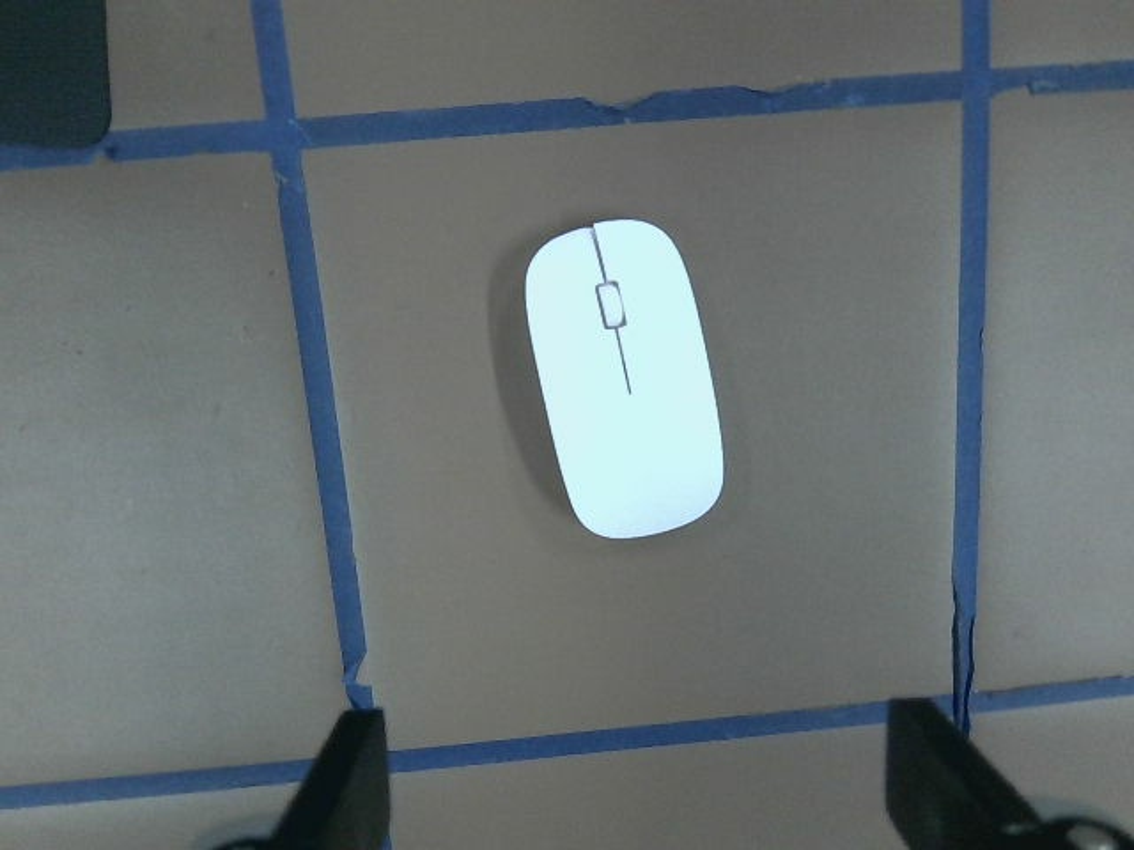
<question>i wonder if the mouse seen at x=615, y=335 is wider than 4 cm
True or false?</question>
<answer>true</answer>
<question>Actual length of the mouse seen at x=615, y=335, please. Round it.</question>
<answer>11 cm</answer>
